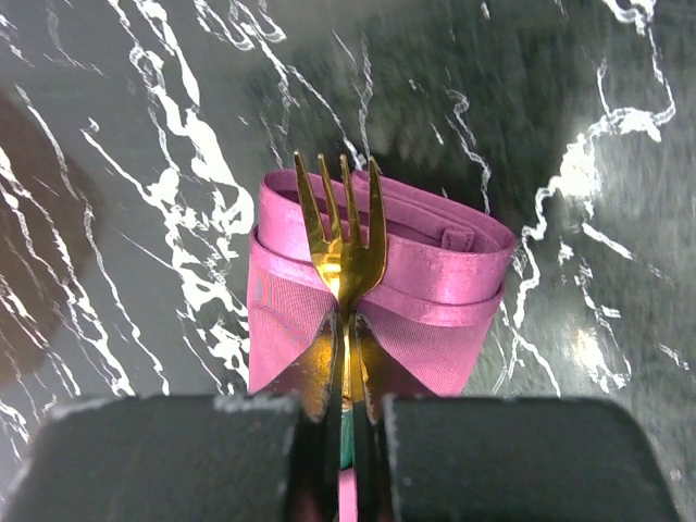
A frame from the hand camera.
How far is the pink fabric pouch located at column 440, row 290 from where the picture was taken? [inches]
5.1
